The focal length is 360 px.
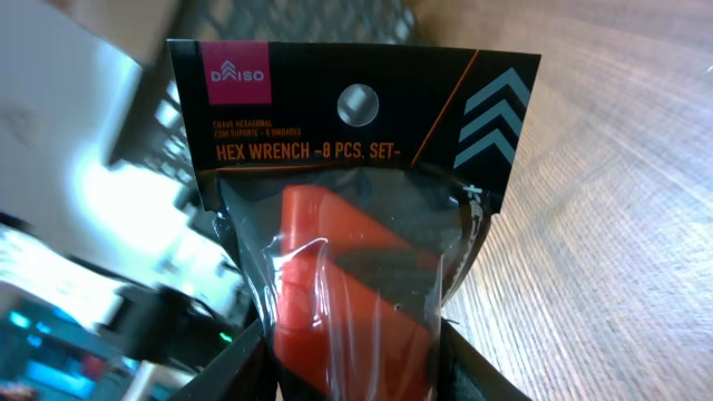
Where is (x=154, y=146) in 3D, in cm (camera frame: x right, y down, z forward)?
(-25.0, -6.7, 45.2)

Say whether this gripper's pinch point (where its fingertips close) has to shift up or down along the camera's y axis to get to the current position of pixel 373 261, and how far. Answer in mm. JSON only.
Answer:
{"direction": "up", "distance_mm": 21}

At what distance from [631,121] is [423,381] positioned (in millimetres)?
164

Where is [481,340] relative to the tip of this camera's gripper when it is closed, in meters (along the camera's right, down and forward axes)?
(0.063, 0.034, 0.081)

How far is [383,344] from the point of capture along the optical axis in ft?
0.24

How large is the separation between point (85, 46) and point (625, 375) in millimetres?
3061

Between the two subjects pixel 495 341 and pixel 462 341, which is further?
pixel 495 341

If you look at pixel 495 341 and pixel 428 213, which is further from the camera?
pixel 495 341

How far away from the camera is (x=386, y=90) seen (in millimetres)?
88

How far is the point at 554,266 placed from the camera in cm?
16.2

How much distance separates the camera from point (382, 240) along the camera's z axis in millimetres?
85

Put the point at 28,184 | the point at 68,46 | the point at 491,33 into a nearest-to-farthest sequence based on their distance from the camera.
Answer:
the point at 491,33, the point at 68,46, the point at 28,184

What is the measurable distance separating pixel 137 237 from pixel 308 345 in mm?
3691

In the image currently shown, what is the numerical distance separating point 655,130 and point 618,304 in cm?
7.9

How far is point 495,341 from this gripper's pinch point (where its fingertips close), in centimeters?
10.5

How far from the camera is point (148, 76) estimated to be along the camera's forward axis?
0.40m

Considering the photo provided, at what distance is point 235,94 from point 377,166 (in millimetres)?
39

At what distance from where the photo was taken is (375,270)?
0.08 metres

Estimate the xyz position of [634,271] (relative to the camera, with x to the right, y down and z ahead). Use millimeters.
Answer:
(105, 27, 133)

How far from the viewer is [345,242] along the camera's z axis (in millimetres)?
83

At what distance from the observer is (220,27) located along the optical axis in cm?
39.3

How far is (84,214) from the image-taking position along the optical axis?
311.4 cm

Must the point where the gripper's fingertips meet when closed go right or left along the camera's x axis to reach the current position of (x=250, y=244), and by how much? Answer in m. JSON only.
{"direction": "left", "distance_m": 0.025}

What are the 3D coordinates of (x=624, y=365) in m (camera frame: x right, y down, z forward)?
(0.092, 0.056, 0.121)

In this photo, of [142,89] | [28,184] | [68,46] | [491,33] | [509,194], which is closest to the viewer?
[509,194]

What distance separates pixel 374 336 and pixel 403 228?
26 millimetres

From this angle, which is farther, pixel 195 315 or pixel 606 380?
pixel 195 315
